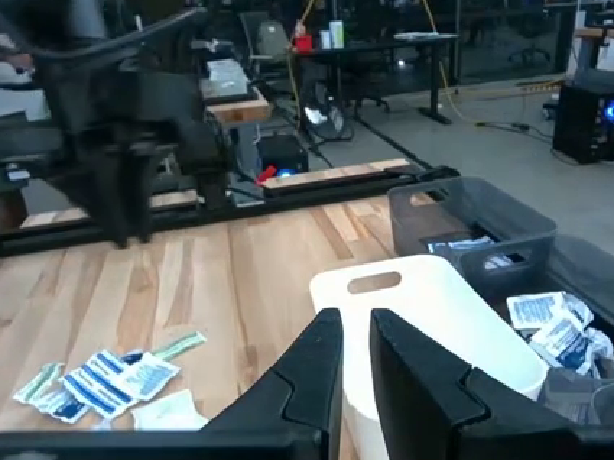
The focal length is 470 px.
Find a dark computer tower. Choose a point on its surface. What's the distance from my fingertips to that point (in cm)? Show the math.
Where the fingertips would meet: at (367, 335), depth ≈ 10.9 cm
Dark computer tower: at (591, 109), depth ≈ 293.4 cm
Forward = object depth - fingertip depth = 293.4 - 10.9 = 282.5 cm
Right of the fingertips ≈ 169.3 cm
Down from the fingertips ≈ -94.1 cm
Distance = √(forward² + right² + down²) = √(282.5² + 169.3² + (-94.1)²) = 342.5 cm
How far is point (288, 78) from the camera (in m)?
3.912
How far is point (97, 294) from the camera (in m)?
0.613
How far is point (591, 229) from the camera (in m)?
2.311
